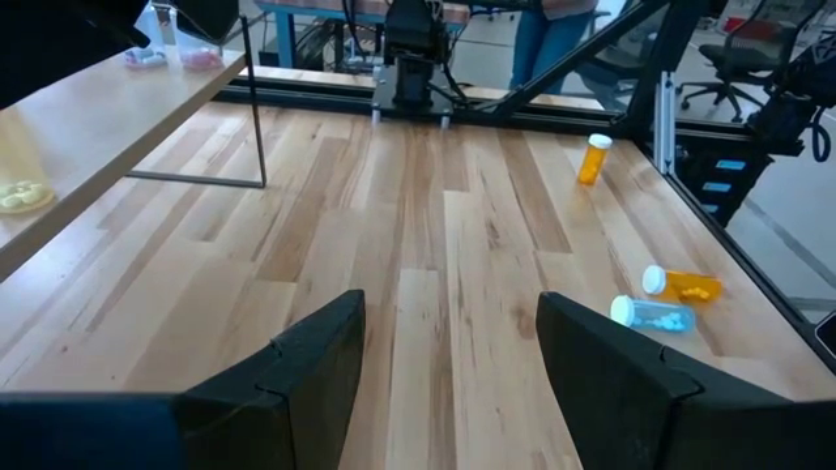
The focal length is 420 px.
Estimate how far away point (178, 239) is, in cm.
39.4
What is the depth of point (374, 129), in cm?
61.8
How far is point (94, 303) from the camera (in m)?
0.326
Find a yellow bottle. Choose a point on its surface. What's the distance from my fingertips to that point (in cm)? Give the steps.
Where the fingertips would meet: at (460, 312), depth ≈ 11.0 cm
Yellow bottle: at (598, 145), depth ≈ 51.8 cm
Forward = object depth − fingertip depth = 51.8 − 11.0 = 40.8 cm
Right of the fingertips ≈ 20.9 cm
Down from the fingertips ≈ -13.4 cm
Distance = √(forward² + right² + down²) = √(40.8² + 20.9² + (-13.4)²) = 47.8 cm
